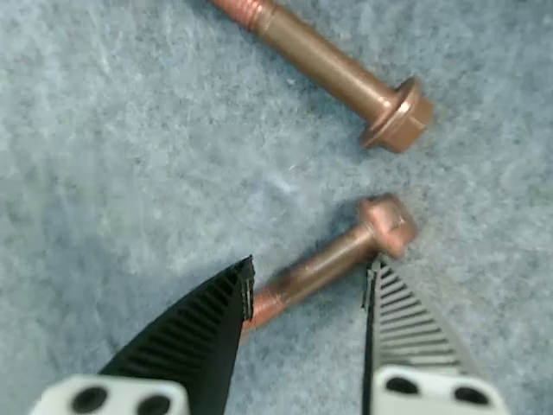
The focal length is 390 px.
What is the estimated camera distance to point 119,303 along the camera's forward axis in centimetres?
13.6

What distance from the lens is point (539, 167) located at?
10.8 centimetres

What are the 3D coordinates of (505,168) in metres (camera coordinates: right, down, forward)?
(0.063, -0.011, 0.109)

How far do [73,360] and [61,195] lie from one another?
67mm

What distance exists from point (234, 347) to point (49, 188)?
0.07 m

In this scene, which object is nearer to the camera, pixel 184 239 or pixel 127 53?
pixel 127 53

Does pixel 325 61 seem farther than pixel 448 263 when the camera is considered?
No

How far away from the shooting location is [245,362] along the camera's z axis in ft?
0.47

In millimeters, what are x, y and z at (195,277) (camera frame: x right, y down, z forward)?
(-27, 24, 130)

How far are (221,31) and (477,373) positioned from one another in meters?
0.10

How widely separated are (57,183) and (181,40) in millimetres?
59

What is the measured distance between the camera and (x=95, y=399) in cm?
7.4

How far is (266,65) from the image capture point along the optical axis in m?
0.10

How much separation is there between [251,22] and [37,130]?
71mm

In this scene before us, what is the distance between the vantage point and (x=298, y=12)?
9.8 cm

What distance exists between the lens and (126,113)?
11.1 cm

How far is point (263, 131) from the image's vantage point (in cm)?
11.0

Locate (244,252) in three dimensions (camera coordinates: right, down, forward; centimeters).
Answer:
(-1.0, 1.4, 12.5)

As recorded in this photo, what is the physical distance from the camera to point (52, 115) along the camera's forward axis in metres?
0.11

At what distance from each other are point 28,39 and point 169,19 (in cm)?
4.0

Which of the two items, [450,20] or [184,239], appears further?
[184,239]
